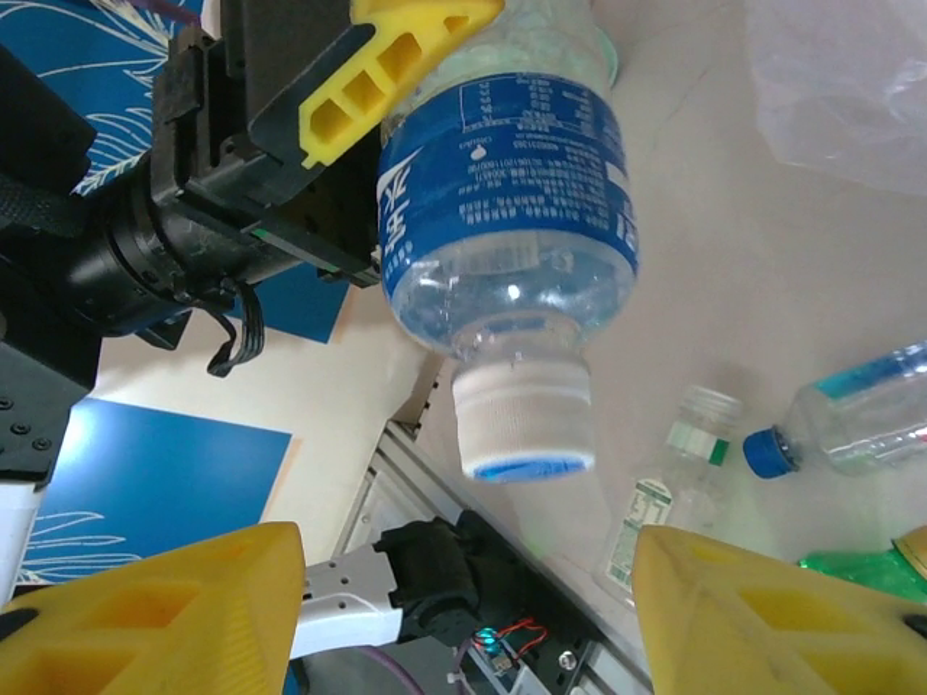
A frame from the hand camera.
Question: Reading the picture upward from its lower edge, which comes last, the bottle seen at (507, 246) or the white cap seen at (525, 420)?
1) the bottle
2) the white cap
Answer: 1

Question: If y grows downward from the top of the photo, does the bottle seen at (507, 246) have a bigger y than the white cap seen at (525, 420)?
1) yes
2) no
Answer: 2

